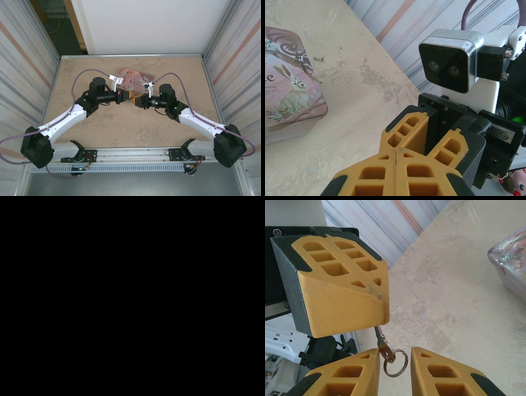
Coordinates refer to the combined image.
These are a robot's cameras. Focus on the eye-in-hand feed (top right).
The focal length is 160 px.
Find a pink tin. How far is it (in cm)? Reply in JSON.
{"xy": [289, 102], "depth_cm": 22.6}
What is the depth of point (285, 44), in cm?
27.0
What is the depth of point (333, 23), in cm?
53.3
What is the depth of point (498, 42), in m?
0.108
